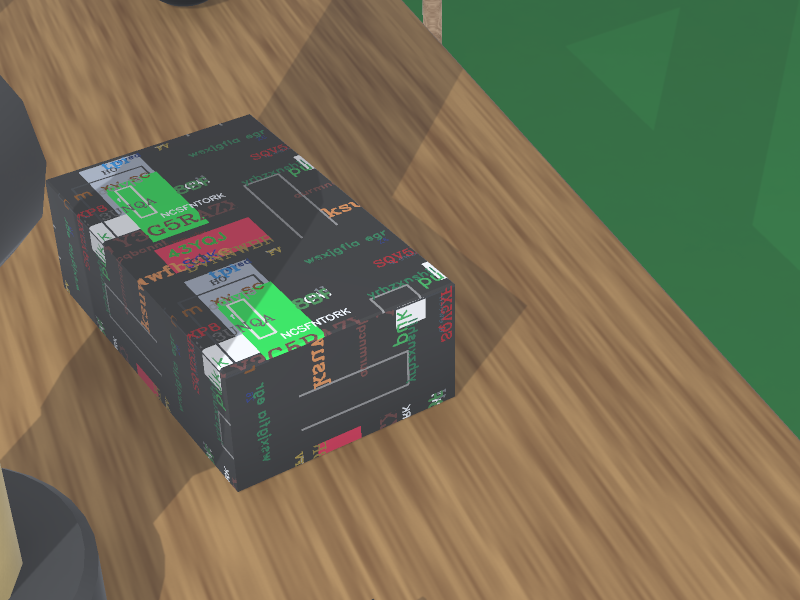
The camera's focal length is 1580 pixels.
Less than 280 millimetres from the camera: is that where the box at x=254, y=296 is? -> No.
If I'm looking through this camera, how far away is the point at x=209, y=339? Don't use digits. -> Five hundred seventy-three millimetres.
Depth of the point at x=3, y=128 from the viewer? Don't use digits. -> Four hundred thirty-seven millimetres.
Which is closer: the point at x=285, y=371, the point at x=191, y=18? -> The point at x=285, y=371.
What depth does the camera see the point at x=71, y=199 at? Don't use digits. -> Six hundred fifty-three millimetres.
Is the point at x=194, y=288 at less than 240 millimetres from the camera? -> No.
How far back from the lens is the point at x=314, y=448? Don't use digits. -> Six hundred one millimetres.
